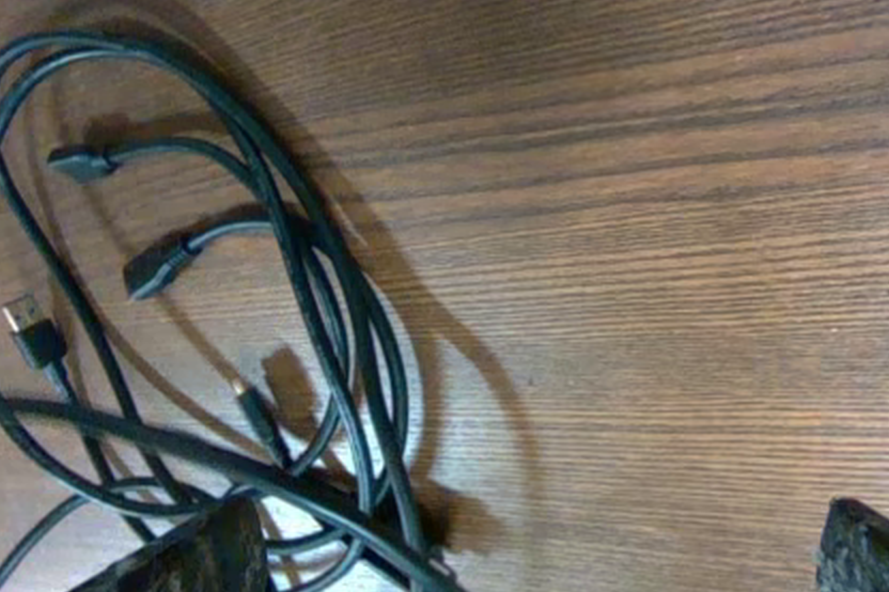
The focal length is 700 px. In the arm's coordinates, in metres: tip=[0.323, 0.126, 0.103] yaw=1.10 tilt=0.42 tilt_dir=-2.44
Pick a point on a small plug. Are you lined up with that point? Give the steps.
Small plug: pixel (37, 336)
Going straight down, the gripper lands at: (696, 319)
Offset right in the picture ≈ -0.289 m
Offset up in the picture ≈ -0.044 m
Picture right, in the arm's axes = (cos(yaw), sin(yaw)) = (cos(1.10), sin(1.10)) = (0.454, 0.891)
Picture up, in the arm's axes = (-sin(yaw), cos(yaw)) = (-0.891, 0.454)
Move = offset right × picture right + offset up × picture up = -0.289 × (0.454, 0.891) + (-0.044) × (-0.891, 0.454) = (-0.092, -0.277) m
Target = tip + move = (0.323, 0.126) + (-0.092, -0.277) = (0.231, -0.151) m
Length of the move = √((-0.092)² + (-0.277)²) = 0.292 m
Lined up (within 0.02 m)? 0.292 ≥ 0.02, so no
